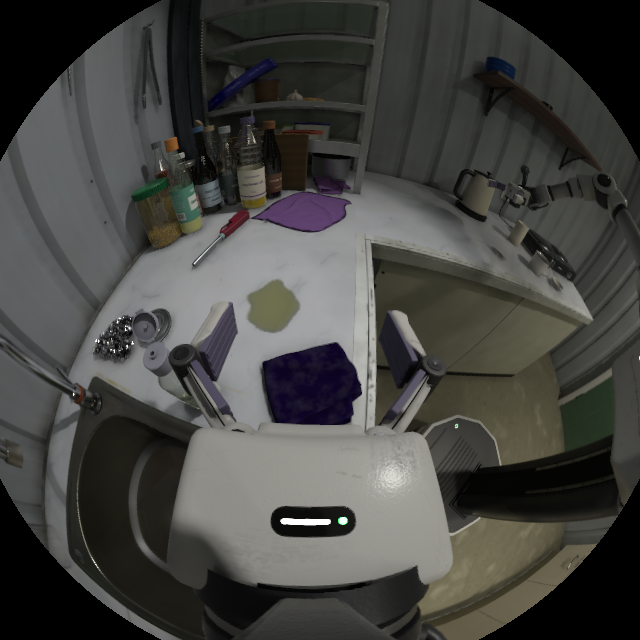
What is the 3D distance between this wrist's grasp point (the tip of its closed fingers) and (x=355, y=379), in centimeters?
18.2

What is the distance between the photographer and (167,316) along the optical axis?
13.06 inches

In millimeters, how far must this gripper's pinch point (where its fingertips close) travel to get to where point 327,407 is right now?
170

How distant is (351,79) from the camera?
1.668ft

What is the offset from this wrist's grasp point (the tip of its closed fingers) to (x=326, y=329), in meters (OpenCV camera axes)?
(0.017, 0.015, 0.210)

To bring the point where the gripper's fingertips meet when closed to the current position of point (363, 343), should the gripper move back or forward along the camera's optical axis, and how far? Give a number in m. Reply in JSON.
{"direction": "forward", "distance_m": 0.198}

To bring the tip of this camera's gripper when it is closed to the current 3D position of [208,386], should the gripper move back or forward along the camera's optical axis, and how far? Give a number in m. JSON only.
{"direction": "back", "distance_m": 0.061}

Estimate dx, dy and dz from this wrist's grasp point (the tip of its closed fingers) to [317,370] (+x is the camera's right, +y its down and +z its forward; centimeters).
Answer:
(0.3, 6.9, 15.6)

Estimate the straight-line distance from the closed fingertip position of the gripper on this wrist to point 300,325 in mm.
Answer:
213

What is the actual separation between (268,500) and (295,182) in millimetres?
813

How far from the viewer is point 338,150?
566mm

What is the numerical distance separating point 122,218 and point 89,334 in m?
0.30

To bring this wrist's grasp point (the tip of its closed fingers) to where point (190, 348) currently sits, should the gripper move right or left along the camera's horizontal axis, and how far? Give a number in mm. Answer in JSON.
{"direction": "left", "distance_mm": 55}

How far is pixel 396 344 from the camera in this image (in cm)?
11.7

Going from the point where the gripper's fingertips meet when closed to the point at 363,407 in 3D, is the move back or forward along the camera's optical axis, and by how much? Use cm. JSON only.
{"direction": "forward", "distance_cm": 13.9}

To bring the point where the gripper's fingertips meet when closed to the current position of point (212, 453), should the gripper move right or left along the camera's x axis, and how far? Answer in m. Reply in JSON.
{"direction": "left", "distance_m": 0.021}

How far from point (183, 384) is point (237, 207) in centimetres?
66.8

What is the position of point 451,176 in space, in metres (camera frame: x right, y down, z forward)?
(0.716, -0.782, 0.833)

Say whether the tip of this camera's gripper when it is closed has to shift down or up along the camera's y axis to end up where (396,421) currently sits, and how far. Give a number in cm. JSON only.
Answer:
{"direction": "down", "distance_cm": 4.0}

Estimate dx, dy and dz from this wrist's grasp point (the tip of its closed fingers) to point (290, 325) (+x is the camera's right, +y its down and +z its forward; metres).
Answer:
(-0.041, 0.008, 0.210)
